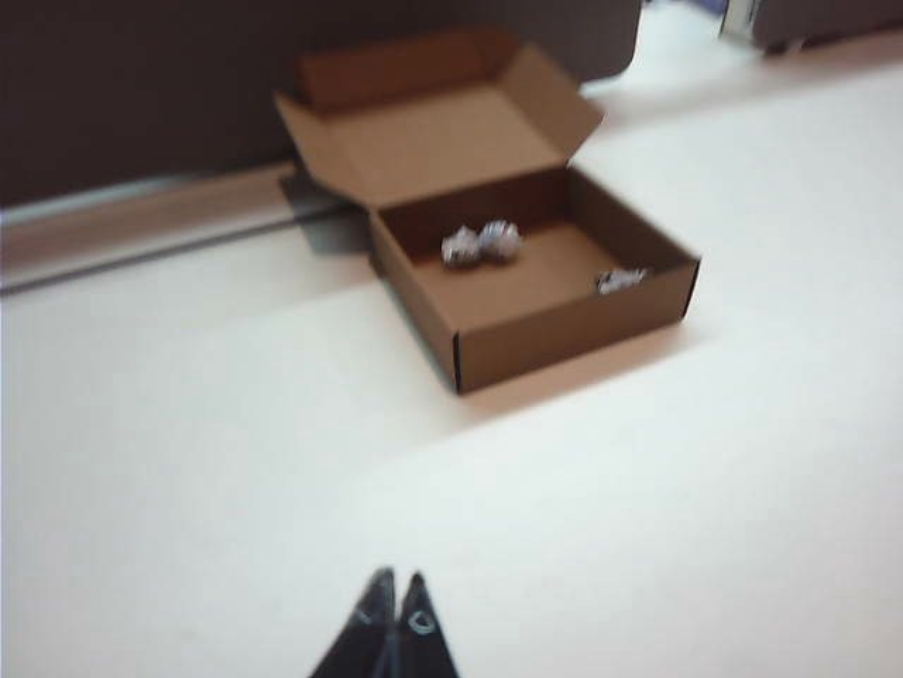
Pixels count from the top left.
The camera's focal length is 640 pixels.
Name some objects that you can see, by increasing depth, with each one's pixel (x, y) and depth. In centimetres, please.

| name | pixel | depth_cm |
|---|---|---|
| crumpled foil ball | [610, 281] | 54.0 |
| crumpled foil ball | [463, 249] | 58.4 |
| crumpled foil ball | [500, 239] | 58.8 |
| brown cardboard box | [431, 134] | 65.1 |

